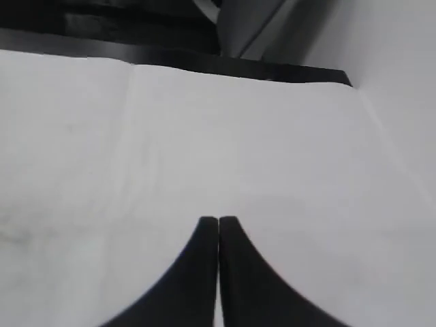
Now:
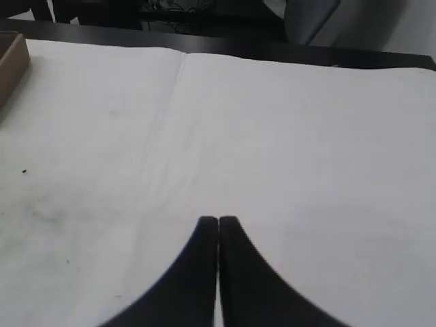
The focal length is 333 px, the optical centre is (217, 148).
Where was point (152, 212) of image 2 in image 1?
[117, 224]
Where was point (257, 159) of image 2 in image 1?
[210, 168]
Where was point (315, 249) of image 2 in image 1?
[263, 246]
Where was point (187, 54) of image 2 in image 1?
[135, 65]
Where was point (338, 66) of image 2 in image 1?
[271, 80]
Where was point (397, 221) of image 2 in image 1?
[325, 217]
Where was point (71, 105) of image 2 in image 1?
[19, 120]
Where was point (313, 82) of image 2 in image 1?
[252, 95]
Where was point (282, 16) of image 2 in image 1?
[214, 21]
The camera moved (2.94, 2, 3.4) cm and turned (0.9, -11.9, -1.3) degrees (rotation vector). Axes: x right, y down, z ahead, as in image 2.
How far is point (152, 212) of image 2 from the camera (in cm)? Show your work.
In image 1: (117, 224)
Lens distortion: small
Corrected for the turn = (117, 224) rotated by (-0.9, 11.9, 1.3) degrees = (187, 225)
Shift in x = 187 - 152 = 35 px
Pixels from centre = 187 - 217 = -30 px
Depth = (focal length * move right - pixels from centre * move ahead) / shift = (333 * 2.94 - (-30) * 3.4) / 35 = (979.02 - (-102)) / 35 = 1081.02 / 35 = 30.9 cm
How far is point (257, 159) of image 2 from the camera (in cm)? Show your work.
In image 1: (210, 168)
Lens distortion: small
Corrected for the turn = (210, 168) rotated by (-0.9, 11.9, 1.3) degrees = (279, 174)
Shift in x = 279 - 257 = 22 px
Pixels from centre = 279 - 217 = 62 px
Depth = (focal length * move right - pixels from centre * move ahead) / shift = (333 * 2.94 - 62 * 3.4) / 22 = (979.02 - 210.8) / 22 = 768.22 / 22 = 34.9 cm
